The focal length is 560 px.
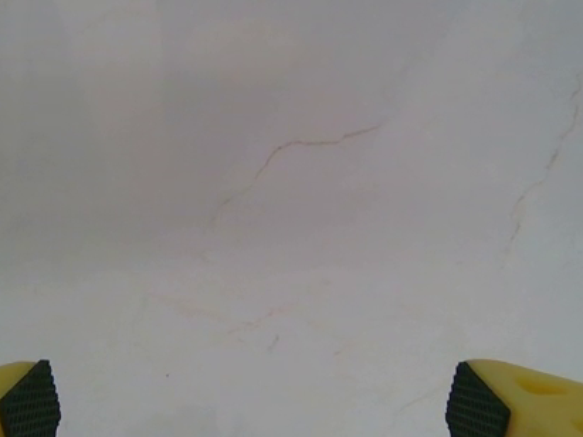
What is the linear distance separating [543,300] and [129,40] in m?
0.310

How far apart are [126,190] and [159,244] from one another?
3.9 cm

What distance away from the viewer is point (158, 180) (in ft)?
1.092

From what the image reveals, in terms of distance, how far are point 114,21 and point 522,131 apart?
0.289m

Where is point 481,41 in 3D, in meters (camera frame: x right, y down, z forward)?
(0.138, -0.129, 0.412)

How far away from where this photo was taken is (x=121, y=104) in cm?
34.6

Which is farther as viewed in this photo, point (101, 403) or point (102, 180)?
point (102, 180)

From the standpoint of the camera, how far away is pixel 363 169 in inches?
14.15

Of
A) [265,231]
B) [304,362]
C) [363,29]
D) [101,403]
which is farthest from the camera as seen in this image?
[363,29]

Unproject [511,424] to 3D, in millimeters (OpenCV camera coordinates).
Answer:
(29, 27, 78)

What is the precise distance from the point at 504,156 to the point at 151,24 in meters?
0.255

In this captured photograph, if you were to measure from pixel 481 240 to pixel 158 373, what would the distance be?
0.685 ft

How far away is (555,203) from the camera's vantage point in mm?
375

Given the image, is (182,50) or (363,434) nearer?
(363,434)

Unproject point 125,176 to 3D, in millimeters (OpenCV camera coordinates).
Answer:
(-101, -25, 330)

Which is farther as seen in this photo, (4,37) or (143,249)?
(4,37)

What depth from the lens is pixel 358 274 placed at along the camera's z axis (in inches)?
13.19

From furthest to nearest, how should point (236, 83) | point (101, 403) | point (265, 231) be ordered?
point (236, 83), point (265, 231), point (101, 403)

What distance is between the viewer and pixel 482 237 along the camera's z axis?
0.358 metres

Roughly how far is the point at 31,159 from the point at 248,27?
0.562 feet

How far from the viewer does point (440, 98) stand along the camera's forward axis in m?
0.388

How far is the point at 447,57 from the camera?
1.317 feet

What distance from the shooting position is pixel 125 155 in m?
0.335
